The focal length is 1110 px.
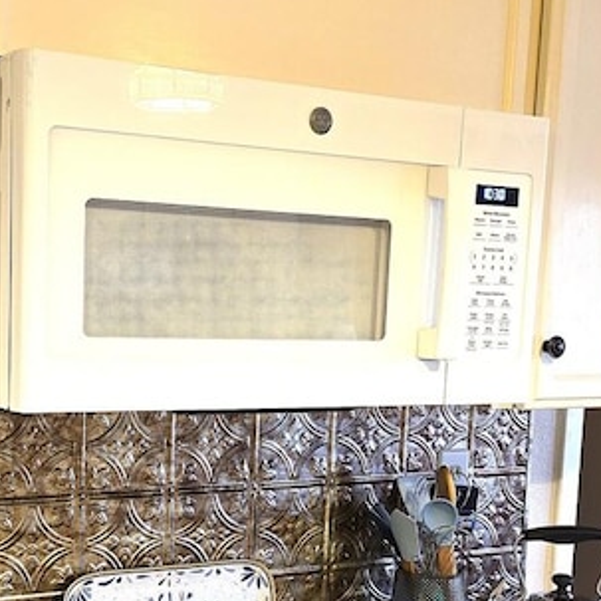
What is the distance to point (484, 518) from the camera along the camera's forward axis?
6.69 ft

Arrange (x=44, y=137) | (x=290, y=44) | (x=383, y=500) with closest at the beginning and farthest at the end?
(x=44, y=137), (x=290, y=44), (x=383, y=500)

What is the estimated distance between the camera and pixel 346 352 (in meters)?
1.47

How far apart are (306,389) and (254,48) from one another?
1.47 ft

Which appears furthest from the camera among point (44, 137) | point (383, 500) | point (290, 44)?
point (383, 500)

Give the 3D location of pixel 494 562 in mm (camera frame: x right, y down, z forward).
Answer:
(361, 487, 2053)

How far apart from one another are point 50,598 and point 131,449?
258 millimetres

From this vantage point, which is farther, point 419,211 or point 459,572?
point 459,572

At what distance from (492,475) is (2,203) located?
1.12 metres

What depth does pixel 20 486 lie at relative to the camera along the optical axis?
1603mm

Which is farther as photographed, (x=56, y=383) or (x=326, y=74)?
(x=326, y=74)

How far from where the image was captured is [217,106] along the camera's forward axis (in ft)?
4.44

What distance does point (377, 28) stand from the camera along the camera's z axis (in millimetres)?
1560

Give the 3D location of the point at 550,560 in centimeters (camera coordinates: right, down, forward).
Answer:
(48, 51, 216)

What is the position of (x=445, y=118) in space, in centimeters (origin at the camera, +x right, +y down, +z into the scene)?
(19, -24, 152)

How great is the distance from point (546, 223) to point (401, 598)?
0.65 meters

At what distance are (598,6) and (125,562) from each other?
1.10 meters

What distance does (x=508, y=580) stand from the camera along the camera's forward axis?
6.78 feet

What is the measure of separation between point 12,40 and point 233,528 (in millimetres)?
856

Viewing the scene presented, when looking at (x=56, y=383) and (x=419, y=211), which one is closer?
(x=56, y=383)

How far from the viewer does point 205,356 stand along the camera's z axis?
137 cm

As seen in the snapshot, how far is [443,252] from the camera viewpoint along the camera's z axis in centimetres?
153

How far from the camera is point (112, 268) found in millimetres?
1317
